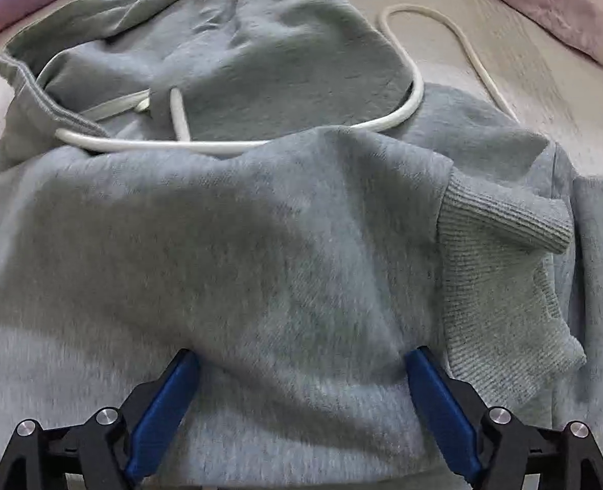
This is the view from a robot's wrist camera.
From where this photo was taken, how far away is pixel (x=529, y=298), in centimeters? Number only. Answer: 9.3
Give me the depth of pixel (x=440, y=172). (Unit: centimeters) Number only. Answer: 9.1
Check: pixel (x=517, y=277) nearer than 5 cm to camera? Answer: no
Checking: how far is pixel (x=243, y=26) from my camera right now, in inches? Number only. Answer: 5.3
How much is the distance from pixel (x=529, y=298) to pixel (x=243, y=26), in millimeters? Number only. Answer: 182
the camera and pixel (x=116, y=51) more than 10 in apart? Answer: no
